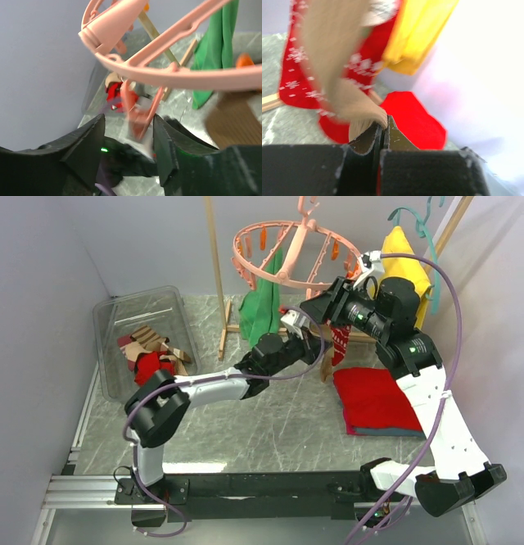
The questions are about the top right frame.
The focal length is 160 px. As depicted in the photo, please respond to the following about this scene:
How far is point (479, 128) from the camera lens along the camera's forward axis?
537mm

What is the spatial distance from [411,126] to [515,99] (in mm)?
305

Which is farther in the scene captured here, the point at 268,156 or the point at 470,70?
the point at 470,70

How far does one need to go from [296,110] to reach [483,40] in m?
0.497

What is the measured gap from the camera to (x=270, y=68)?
397mm

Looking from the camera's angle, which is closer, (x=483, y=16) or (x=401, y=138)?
(x=401, y=138)

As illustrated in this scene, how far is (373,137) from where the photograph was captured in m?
0.091

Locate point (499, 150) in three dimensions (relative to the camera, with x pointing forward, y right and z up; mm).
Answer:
(545, 368, -179)

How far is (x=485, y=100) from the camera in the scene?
1.588 feet

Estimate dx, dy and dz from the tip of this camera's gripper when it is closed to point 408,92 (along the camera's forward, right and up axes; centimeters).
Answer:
(37.9, 6.0, 3.9)

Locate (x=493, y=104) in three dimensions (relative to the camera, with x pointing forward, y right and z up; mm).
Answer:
(481, 307, -17)

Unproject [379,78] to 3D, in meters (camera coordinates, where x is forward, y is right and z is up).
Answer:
(0.600, -0.047, 0.077)

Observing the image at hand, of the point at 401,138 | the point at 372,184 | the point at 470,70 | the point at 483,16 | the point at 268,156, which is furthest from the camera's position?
the point at 470,70

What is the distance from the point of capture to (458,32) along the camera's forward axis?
434 mm

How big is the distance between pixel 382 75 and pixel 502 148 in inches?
19.24

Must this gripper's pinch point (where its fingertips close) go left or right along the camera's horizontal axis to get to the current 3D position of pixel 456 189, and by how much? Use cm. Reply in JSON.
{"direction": "right", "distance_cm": 1.8}

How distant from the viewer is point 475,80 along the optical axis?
47.1 cm

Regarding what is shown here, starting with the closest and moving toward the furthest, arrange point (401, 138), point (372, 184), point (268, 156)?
point (268, 156) → point (372, 184) → point (401, 138)

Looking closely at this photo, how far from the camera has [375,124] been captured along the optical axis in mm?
116

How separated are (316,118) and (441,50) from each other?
388 millimetres

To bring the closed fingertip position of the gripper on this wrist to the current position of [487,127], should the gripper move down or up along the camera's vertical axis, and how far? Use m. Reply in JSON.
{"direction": "down", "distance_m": 0.077}

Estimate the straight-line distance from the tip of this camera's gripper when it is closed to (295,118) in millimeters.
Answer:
291

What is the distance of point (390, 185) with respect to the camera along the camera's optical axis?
0.029 metres

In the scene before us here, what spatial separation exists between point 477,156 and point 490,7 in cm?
48.4

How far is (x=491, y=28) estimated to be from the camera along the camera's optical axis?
0.399 metres

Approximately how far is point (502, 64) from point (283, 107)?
0.550 metres

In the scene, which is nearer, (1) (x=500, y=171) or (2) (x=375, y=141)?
(2) (x=375, y=141)
